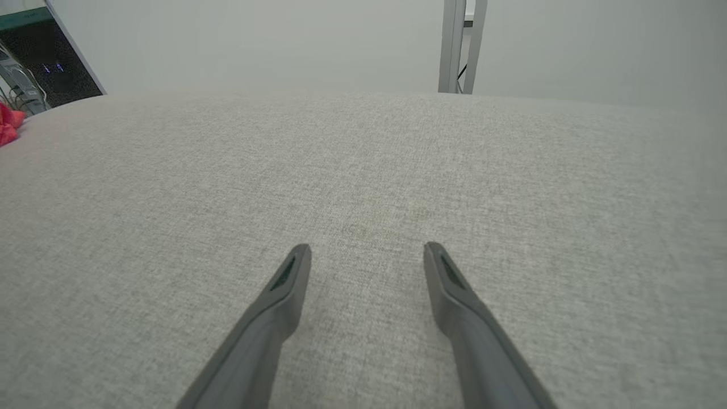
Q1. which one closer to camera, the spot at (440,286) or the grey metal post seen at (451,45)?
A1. Pretty sure it's the spot at (440,286).

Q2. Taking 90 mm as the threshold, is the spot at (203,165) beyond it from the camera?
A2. Yes.

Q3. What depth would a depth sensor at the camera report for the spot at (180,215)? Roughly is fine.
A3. Looks like 149 mm.

